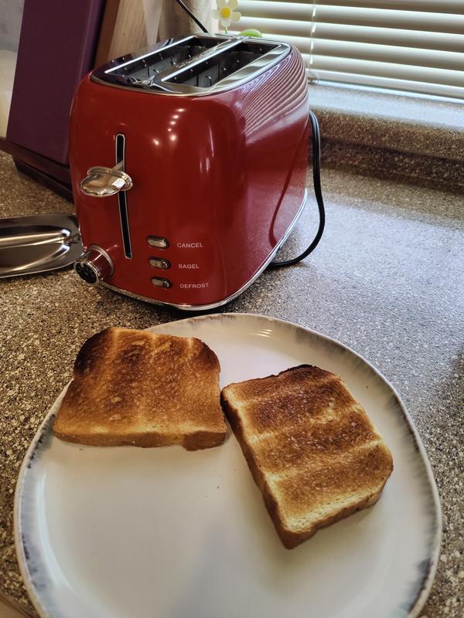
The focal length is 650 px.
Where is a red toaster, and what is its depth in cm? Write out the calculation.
Location: (190, 167)
Edge pixels: (134, 294), (243, 37)
Apparent size = sqrt((243 - 134)**2 + (294 - 37)**2) = 279 px
True size ~ 22.7 cm
Distance = focal length * true size / apparent size = 650 * 22.7 / 279 = 52.9 cm
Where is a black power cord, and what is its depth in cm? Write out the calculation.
Location: (315, 193)
Edge pixels: (297, 263), (314, 114)
Apparent size = sqrt((314 - 297)**2 + (263 - 114)**2) = 150 px
True size ~ 14.9 cm
Distance = focal length * true size / apparent size = 650 * 14.9 / 150 = 64.6 cm
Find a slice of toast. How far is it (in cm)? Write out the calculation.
Location: (307, 448)
Edge pixels: (262, 378), (349, 514)
Apparent size = sqrt((349 - 262)**2 + (514 - 378)**2) = 161 px
True size ~ 11.5 cm
Distance = focal length * true size / apparent size = 650 * 11.5 / 161 = 46.4 cm
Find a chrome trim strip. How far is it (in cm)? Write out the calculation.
Location: (228, 298)
Edge pixels: (124, 295), (304, 208)
Apparent size = sqrt((304 - 124)**2 + (295 - 208)**2) = 200 px
True size ~ 17.2 cm
Distance = focal length * true size / apparent size = 650 * 17.2 / 200 = 55.9 cm
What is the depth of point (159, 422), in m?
0.476
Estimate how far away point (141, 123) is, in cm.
48.3
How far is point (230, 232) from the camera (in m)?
0.527
